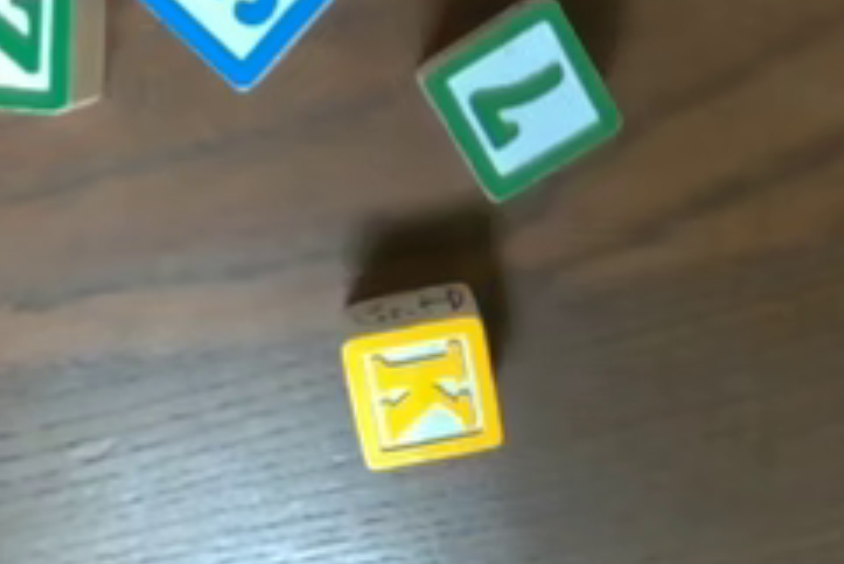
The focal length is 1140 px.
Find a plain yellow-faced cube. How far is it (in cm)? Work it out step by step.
Location: (418, 352)
Opposite edges: (348, 391), (493, 364)
Span in the image = sqrt((493 - 348)^2 + (391 - 364)^2) = 147 px
Physical span ≈ 3.1 cm
Depth = focal length * physical span / span in the image = 1140 * 3.1 / 147 = 24.0 cm
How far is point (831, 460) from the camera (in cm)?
27.7
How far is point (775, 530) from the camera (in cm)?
28.3
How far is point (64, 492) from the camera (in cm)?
28.7
